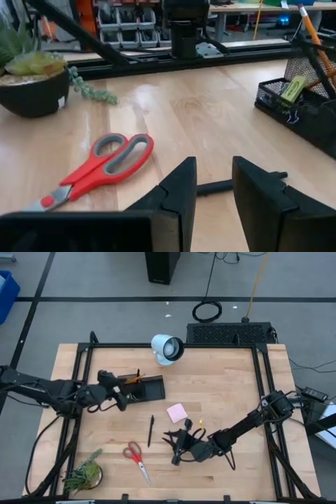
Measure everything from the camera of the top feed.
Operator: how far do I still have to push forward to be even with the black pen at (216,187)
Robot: 0.084 m
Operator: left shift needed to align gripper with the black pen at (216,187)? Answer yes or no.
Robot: no
